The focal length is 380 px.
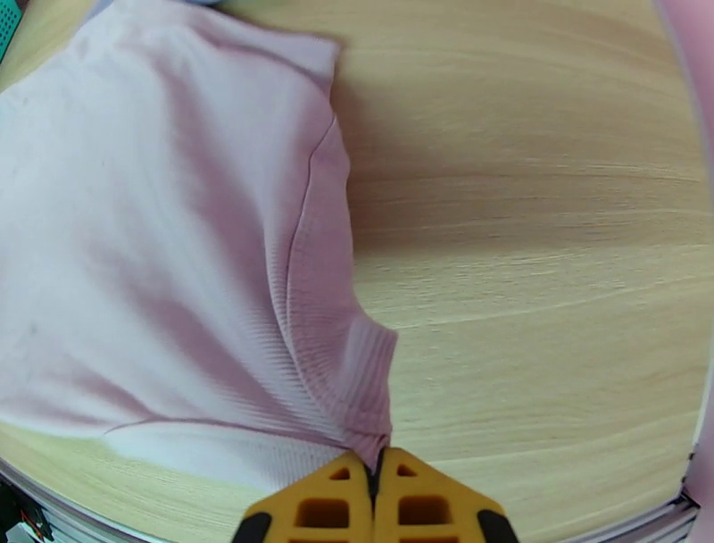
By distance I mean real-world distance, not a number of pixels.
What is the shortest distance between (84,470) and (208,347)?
23.0cm

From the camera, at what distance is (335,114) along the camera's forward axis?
208 millimetres

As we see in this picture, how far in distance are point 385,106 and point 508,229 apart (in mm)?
104

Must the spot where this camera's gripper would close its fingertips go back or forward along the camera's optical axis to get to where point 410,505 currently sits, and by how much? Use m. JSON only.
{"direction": "back", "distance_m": 0.022}

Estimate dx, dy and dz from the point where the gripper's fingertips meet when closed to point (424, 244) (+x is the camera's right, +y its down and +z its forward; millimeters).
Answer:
(29, -70, 123)

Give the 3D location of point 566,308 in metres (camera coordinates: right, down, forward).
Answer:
(0.123, 0.017, 0.212)

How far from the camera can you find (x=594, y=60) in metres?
0.200

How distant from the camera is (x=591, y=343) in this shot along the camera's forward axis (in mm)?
212

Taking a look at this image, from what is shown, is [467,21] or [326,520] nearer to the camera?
[326,520]

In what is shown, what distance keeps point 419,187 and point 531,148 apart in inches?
3.06

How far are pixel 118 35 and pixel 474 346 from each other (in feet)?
1.219

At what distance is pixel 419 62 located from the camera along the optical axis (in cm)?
20.7

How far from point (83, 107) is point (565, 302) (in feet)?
1.310

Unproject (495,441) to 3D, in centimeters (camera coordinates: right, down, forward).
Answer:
(8.2, 10.3, 21.8)

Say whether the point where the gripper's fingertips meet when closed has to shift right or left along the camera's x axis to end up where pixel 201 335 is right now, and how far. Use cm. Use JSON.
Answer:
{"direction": "left", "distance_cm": 10.1}

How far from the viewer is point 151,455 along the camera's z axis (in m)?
0.223

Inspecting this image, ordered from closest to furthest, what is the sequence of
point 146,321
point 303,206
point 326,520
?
point 326,520, point 303,206, point 146,321

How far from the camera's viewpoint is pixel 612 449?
21.5 centimetres

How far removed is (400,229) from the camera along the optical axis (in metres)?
0.213

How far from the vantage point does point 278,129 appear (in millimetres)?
202

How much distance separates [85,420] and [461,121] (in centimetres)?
36.1

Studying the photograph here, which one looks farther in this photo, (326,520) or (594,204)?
(594,204)

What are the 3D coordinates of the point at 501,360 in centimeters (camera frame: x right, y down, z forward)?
(8.0, 4.7, 21.5)

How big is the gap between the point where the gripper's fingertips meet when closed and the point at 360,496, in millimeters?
23

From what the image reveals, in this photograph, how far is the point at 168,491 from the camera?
0.754ft

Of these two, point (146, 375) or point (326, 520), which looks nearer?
point (326, 520)

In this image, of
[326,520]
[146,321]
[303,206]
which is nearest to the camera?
[326,520]
